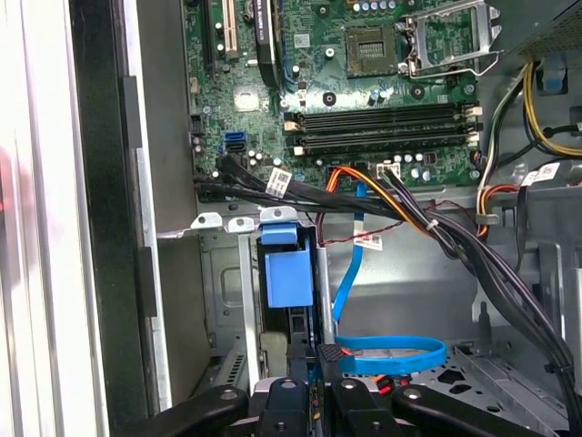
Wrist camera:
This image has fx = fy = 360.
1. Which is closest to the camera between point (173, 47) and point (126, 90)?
Point (126, 90).
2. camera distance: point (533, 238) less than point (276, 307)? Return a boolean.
False
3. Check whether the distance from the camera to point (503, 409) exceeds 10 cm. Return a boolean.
True
